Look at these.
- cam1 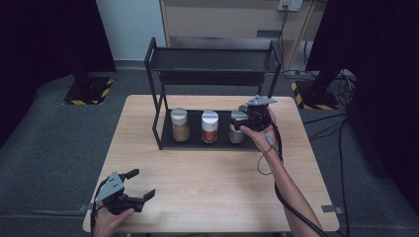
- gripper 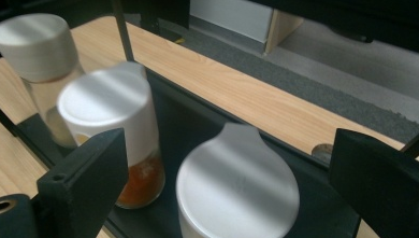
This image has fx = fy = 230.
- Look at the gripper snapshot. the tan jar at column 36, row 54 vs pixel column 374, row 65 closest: The tan jar at column 36, row 54
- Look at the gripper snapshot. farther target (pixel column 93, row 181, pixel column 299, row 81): Pixel column 299, row 81
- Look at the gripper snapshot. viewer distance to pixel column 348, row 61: 1.73 meters
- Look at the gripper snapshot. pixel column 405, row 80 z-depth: 1.60 meters
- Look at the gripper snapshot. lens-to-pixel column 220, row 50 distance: 1.77 meters
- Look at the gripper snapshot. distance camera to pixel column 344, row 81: 1.57 meters
